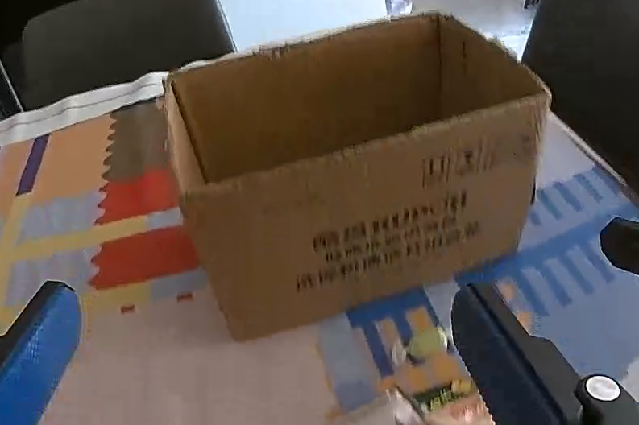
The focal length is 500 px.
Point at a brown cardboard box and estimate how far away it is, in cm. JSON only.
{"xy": [350, 167], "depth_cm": 25.8}
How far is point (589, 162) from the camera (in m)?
0.406
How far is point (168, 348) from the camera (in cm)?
34.7
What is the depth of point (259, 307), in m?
0.314
